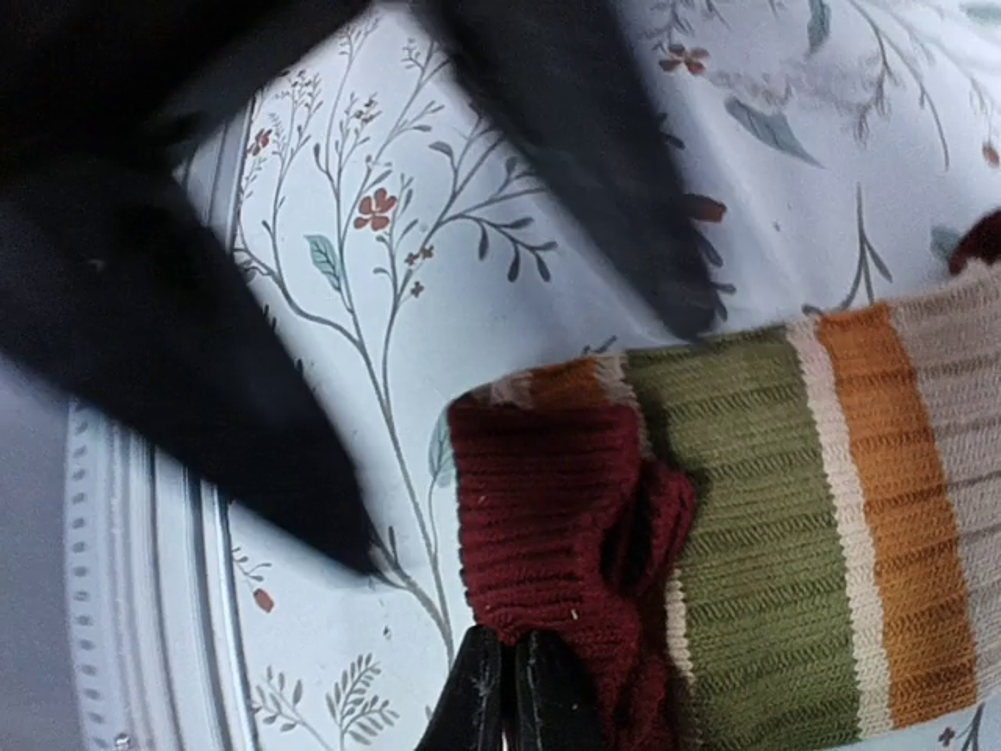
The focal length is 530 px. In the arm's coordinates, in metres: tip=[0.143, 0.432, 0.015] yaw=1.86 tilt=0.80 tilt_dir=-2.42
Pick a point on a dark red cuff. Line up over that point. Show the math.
Dark red cuff: at (556, 517)
Where the gripper would land: (534, 632)
Offset right in the picture ≈ 0.013 m
Offset up in the picture ≈ 0.025 m
Picture right, in the arm's axes = (cos(yaw), sin(yaw)) = (cos(1.86), sin(1.86)) = (-0.285, 0.958)
Picture up, in the arm's axes = (-sin(yaw), cos(yaw)) = (-0.958, -0.285)
Move = offset right * picture right + offset up * picture up = 0.013 * (-0.285, 0.958) + 0.025 * (-0.958, -0.285) = (-0.028, 0.005) m
New position = tip + move = (0.143, 0.432) + (-0.028, 0.005) = (0.115, 0.437) m
Distance to move = sqrt((-0.028)^2 + 0.005^2) = 0.028 m
Lined up before moving (within 0.02 m)? 0.028 >= 0.02, so no
